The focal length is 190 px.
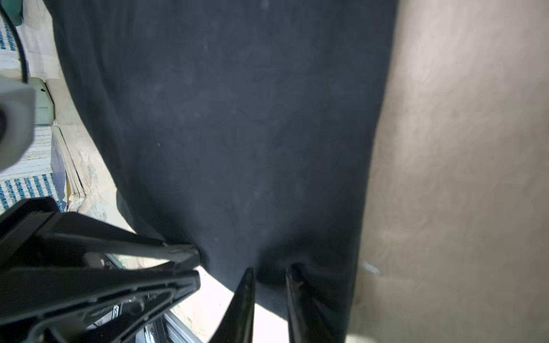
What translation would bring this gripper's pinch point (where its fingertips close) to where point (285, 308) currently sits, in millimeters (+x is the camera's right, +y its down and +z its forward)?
(8, 19, 8)

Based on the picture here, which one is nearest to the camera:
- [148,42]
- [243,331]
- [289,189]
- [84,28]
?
[243,331]

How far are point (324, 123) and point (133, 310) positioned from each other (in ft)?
0.468

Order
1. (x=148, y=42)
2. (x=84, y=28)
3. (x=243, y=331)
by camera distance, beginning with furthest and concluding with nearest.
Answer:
(x=84, y=28) > (x=148, y=42) > (x=243, y=331)

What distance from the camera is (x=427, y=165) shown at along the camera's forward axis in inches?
2.32

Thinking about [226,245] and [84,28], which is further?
[84,28]

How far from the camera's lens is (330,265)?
0.276 feet

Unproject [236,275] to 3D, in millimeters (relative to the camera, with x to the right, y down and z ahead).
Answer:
(-22, 61, 119)

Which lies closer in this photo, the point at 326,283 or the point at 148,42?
the point at 326,283

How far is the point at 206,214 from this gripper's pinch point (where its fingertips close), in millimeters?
54

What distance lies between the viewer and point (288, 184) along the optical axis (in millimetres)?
85

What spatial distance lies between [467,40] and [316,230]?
0.237 feet

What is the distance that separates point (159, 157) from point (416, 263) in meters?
0.146

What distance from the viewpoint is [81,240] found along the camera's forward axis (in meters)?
0.107

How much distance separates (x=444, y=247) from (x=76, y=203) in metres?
0.517

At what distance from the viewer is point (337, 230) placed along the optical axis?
3.12 inches

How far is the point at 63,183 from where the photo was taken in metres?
0.377

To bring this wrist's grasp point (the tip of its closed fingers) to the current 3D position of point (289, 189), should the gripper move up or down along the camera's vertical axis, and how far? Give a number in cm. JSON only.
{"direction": "up", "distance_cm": 4.2}

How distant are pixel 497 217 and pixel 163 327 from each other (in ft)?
1.093

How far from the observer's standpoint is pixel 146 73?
0.384ft

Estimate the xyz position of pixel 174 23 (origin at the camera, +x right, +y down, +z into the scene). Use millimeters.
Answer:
(-48, -68, 95)

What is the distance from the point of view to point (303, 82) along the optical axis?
69mm

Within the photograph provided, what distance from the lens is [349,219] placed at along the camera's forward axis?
76mm

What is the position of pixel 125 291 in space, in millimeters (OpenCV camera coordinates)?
(-77, 60, 101)

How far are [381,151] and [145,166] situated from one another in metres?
0.150

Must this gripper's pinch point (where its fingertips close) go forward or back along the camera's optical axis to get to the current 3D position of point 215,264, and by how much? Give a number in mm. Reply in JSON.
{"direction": "forward", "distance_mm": 34}

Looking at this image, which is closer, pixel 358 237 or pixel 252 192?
pixel 358 237
